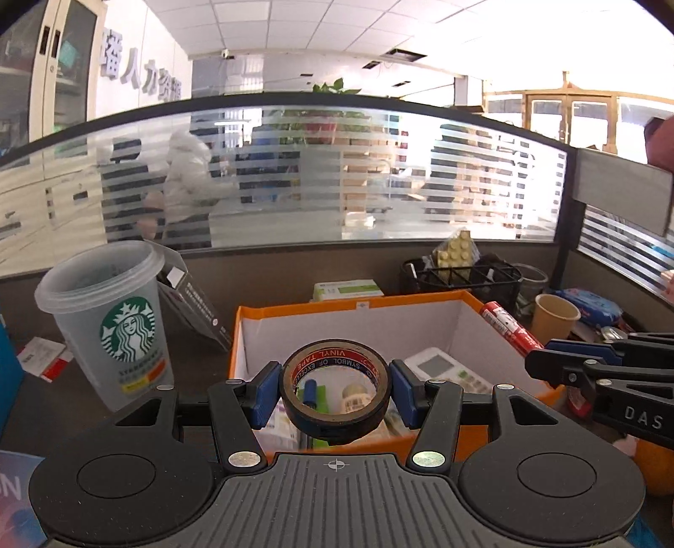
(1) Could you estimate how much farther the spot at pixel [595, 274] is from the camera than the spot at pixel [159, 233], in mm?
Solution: 92
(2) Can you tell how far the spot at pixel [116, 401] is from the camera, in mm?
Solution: 285
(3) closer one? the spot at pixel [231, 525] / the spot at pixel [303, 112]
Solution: spot at pixel [231, 525]
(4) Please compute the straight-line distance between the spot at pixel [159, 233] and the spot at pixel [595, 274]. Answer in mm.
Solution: 802
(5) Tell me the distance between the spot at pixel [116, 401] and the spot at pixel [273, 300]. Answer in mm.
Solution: 274
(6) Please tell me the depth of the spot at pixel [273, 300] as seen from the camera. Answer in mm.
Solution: 477
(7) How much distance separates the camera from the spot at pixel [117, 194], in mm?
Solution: 358
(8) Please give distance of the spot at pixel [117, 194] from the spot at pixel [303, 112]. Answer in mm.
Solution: 290
